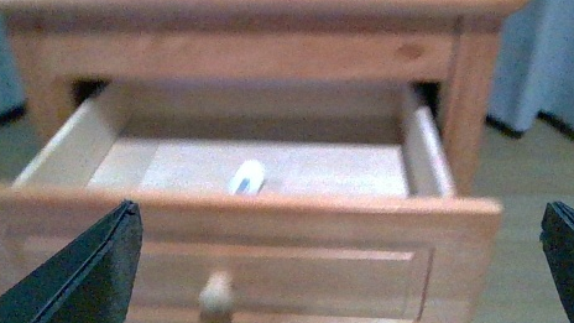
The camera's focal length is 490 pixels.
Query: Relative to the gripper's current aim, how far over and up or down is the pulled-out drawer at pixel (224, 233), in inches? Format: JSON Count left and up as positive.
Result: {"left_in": 2.2, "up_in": -6.1}
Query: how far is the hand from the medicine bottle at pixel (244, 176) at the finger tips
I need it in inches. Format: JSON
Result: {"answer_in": 15.3}
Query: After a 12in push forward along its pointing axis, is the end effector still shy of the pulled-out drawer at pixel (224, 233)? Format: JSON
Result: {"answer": false}
